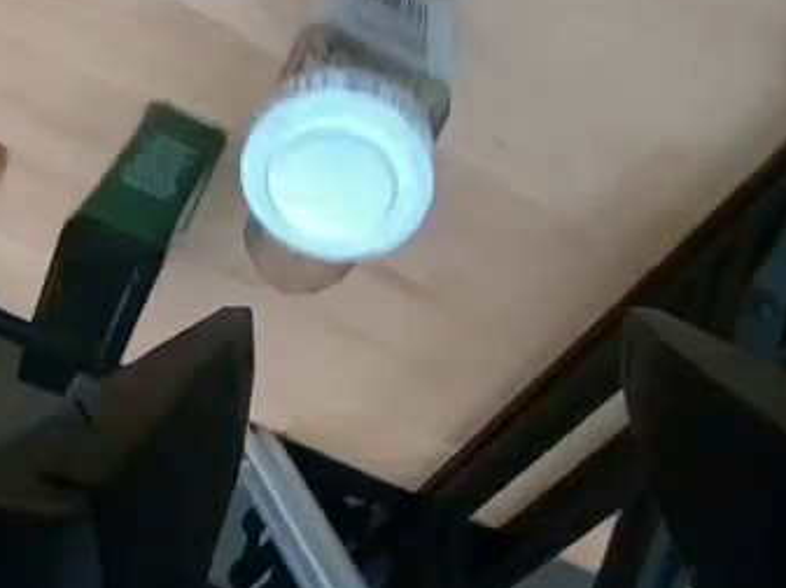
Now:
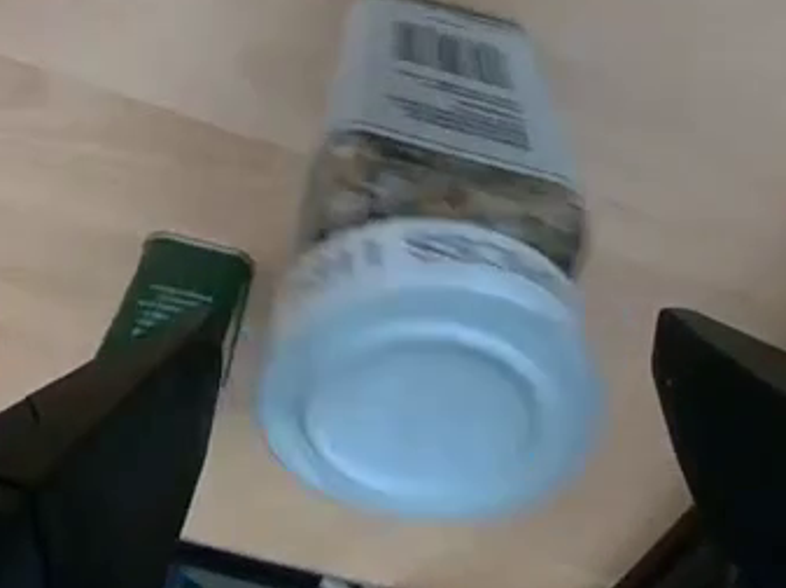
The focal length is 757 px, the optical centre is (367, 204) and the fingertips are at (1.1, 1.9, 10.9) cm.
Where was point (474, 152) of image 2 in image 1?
[392, 51]
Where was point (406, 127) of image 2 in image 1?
[356, 28]
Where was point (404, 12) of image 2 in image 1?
out of view
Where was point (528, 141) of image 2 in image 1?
[426, 54]
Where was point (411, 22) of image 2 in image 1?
out of view
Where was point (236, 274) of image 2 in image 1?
[214, 140]
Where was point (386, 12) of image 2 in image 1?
out of view
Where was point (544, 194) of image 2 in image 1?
[427, 78]
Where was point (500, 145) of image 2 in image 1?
[409, 53]
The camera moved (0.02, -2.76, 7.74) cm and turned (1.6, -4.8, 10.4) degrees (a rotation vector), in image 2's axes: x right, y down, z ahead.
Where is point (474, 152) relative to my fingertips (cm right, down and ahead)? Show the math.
Same point in image 1: (392, 51)
Lens distortion: small
Without the rotation = (392, 51) rotated by (-1.6, 4.8, -10.4) degrees = (429, 64)
Disparity in y = 64 - 152 = -88 px
Pixels from centre = 64 - 204 = -140 px
Depth = (focal length * move down - pixels from centre * move ahead) / disparity = (757 * (-2.76) - (-140) * 7.74) / (-88) = (-2089.32 - (-1083.6)) / (-88) = -1005.72 / (-88) = 11.4 cm
Right of the camera = (x - centre x) * depth / focal length = (474 - 367) * 11.4 / 757 = 1.6 cm
Down from the camera = (y - centre y) * depth / focal length = (152 - 204) * 11.4 / 757 = -0.8 cm
Offset = (right, down, depth) - fingertips = (1.6, -0.8, 11.4) - (1.1, 1.9, 10.9) = (0.5, -2.7, 0.5) cm
If I closed now, would that point be between the fingertips? no
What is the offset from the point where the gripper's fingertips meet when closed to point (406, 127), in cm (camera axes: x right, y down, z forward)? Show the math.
Same point in image 1: (356, 28)
Lens distortion: small
Without the rotation = (356, 28) rotated by (-1.6, 4.8, -10.4) degrees = (389, 49)
Disparity in y = 49 - 127 = -78 px
Pixels from centre = 49 - 204 = -155 px
Depth = (focal length * move down - pixels from centre * move ahead) / disparity = (757 * (-2.76) - (-155) * 7.74) / (-78) = (-2089.32 - (-1199.7)) / (-78) = -889.62 / (-78) = 11.4 cm
Right of the camera = (x - centre x) * depth / focal length = (406 - 367) * 11.4 / 757 = 0.6 cm
Down from the camera = (y - centre y) * depth / focal length = (127 - 204) * 11.4 / 757 = -1.2 cm
Offset = (right, down, depth) - fingertips = (0.6, -1.2, 11.4) - (1.1, 1.9, 10.9) = (-0.5, -3.1, 0.5) cm
If I closed now, would that point be between the fingertips? no
